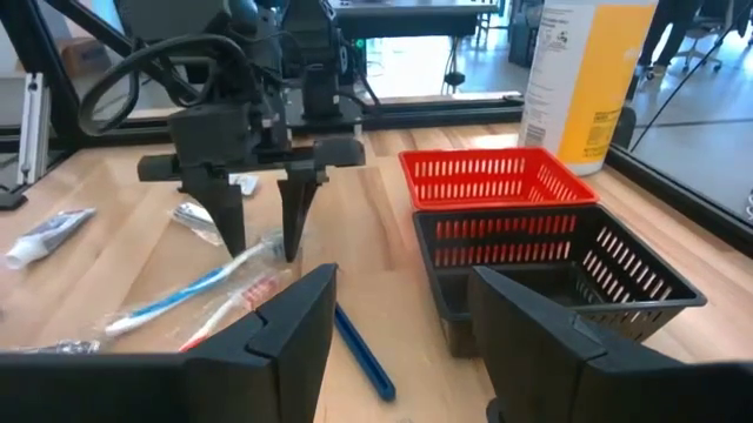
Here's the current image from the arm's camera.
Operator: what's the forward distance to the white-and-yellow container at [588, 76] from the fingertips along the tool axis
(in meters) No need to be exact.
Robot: 0.33 m
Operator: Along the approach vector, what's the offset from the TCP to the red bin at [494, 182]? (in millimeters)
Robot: 299 mm
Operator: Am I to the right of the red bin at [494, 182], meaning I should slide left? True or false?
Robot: false
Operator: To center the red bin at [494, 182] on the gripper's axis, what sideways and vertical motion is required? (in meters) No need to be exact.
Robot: right 0.12 m; down 0.06 m
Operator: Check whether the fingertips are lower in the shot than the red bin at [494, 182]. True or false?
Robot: true
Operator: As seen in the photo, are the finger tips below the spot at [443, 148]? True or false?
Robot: true
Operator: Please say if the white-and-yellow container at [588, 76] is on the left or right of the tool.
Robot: right
